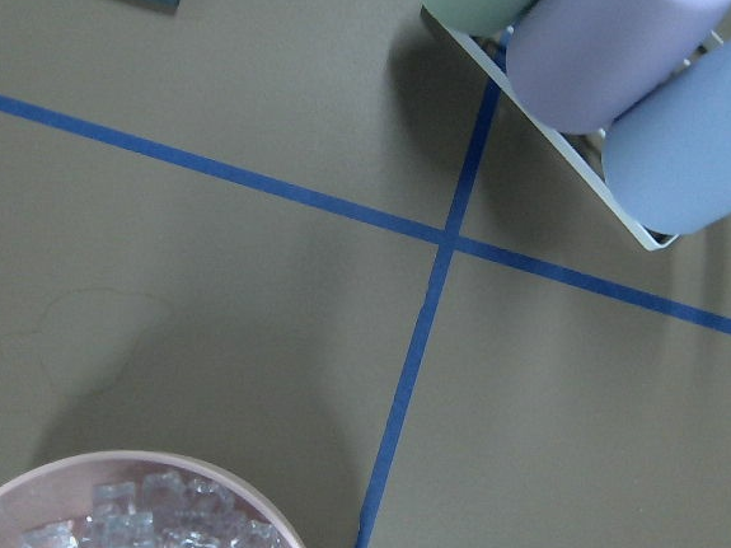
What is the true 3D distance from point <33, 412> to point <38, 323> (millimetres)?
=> 55 mm.
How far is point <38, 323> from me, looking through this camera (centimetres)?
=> 37.1 cm.
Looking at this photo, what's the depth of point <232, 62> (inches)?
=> 15.3 in.
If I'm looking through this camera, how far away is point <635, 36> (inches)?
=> 10.0 in.
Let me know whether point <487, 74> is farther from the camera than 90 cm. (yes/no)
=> No.
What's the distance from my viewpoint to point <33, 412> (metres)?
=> 0.366 m.
